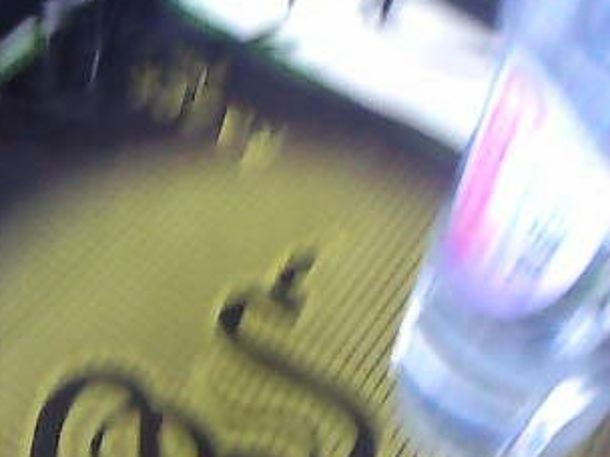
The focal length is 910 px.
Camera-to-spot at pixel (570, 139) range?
140 mm or so.

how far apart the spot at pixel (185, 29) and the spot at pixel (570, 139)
Approximately 232 mm.

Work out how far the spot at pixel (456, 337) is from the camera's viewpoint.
Roughly 202 mm from the viewpoint.

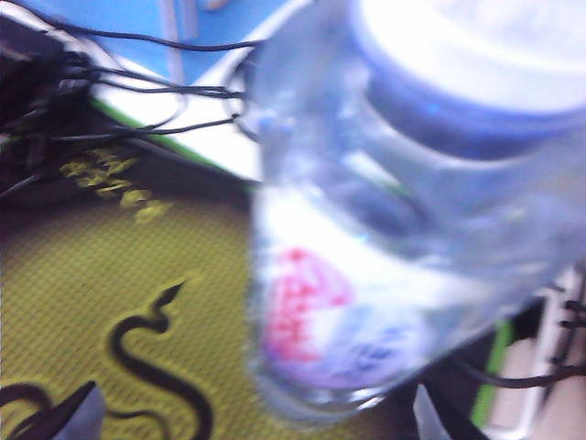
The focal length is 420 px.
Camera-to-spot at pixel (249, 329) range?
193 mm or so.

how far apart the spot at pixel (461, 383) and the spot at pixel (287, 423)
Approximately 80 mm.

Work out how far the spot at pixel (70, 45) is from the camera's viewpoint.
Roughly 259 mm from the viewpoint.

